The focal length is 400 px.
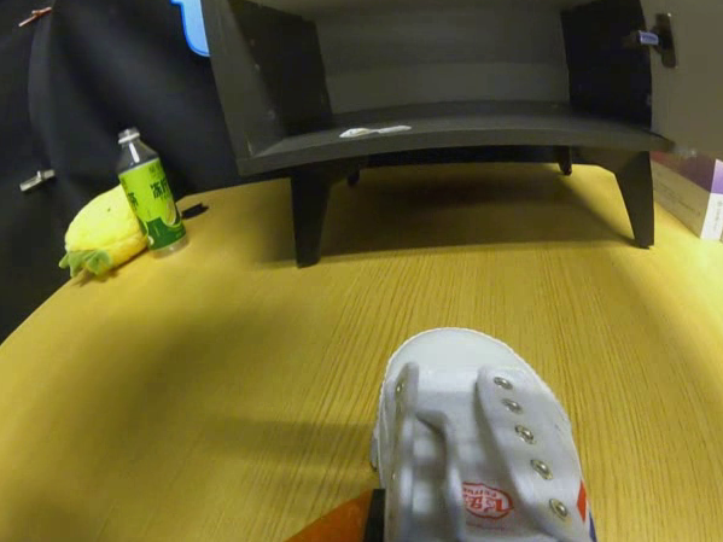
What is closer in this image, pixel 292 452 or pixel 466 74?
pixel 292 452

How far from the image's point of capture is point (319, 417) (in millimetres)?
222

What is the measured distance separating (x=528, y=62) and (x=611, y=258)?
36.3 cm

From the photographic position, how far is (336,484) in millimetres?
178

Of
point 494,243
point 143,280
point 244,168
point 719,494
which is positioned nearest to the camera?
point 719,494

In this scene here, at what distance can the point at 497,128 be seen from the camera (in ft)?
0.905

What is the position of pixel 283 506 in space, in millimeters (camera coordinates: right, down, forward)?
(-46, 139, 171)

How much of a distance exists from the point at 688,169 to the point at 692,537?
0.419 meters

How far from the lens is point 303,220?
0.376 metres

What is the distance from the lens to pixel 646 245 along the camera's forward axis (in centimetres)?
31.3

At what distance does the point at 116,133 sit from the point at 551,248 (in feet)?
3.002

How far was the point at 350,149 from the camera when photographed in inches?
11.76

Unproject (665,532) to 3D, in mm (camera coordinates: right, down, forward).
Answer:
(143, 137, 103)

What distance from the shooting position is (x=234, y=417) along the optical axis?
23.5 centimetres

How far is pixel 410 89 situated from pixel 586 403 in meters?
0.508

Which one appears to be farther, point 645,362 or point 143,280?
point 143,280

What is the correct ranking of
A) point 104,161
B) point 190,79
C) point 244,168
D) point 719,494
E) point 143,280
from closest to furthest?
1. point 719,494
2. point 244,168
3. point 143,280
4. point 190,79
5. point 104,161

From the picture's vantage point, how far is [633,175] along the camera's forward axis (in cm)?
28.6

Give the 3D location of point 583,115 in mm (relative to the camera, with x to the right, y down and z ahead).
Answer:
(220, -198, 337)

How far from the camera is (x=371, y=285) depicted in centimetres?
33.8

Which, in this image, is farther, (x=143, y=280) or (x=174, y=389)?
(x=143, y=280)

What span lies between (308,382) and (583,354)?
7.22 inches

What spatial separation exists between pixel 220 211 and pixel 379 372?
49.8 cm
